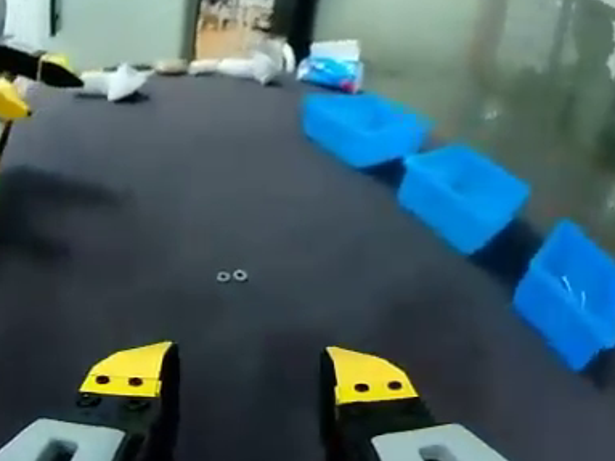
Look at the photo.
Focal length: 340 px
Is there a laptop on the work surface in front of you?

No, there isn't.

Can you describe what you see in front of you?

I'm looking over a dark surface with two small ring-shaped pieces lying side by side in the middle. Three blue open bins are lined up along the right, and some white items and a blue and white package sit towards the back. My two yellow and black gripper fingers are at the bottom of the view.

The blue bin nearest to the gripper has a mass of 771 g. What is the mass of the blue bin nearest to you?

The nearest blue bin has a mass of 771 g.

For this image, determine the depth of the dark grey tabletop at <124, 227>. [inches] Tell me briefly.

It's 9.8 in away.

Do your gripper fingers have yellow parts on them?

Yes, both do.

